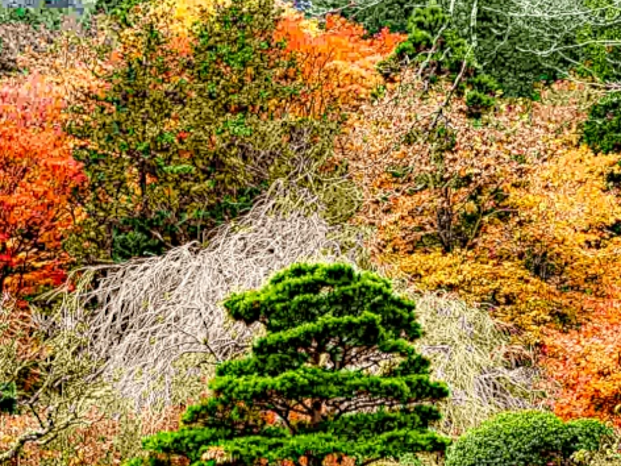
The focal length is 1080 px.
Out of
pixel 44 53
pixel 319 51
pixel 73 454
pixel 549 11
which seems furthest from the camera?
pixel 44 53

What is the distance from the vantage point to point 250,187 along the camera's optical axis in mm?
13996

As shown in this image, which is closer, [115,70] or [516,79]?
[115,70]

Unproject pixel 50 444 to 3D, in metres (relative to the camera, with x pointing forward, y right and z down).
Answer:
(9.31, -2.26, 1.83)

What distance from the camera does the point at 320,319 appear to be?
8048mm

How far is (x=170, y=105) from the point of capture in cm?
1434

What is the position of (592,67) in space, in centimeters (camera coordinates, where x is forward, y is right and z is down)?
(1860, 484, -283)

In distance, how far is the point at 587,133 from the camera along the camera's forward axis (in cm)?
1803

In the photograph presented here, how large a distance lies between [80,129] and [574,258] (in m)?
6.67

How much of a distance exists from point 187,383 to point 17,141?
5934mm

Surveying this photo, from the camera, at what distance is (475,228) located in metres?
13.8

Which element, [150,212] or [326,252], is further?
[150,212]

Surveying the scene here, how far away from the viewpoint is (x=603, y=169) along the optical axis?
15643mm

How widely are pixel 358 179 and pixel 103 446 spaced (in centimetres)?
563

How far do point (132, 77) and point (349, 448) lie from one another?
783cm

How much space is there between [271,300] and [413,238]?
5972mm

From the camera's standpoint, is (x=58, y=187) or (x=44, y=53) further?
(x=44, y=53)

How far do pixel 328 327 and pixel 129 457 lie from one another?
2.60 meters

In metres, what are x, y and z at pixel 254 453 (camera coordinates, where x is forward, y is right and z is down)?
(7.85, -0.41, 1.61)

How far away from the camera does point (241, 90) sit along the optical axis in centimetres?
1523

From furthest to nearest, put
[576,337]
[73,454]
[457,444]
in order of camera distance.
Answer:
[576,337]
[73,454]
[457,444]

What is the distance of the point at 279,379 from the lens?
782 centimetres

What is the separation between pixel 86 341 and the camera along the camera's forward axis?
10135 millimetres
